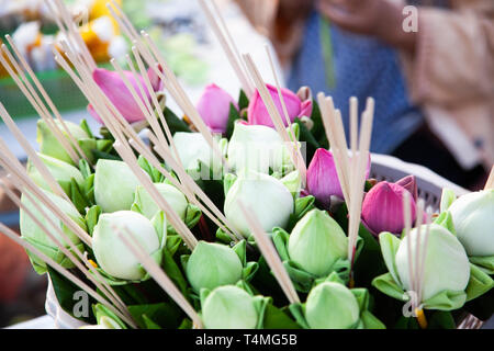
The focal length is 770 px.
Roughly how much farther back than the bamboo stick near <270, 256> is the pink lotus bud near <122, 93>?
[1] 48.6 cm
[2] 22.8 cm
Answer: [2] 22.8 cm
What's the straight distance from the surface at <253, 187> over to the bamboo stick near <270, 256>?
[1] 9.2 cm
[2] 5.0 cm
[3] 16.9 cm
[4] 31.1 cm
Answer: [1] 9.2 cm
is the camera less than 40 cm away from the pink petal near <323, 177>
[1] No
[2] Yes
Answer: [1] No
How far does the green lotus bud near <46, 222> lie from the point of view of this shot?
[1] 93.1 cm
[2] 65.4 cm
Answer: [2] 65.4 cm
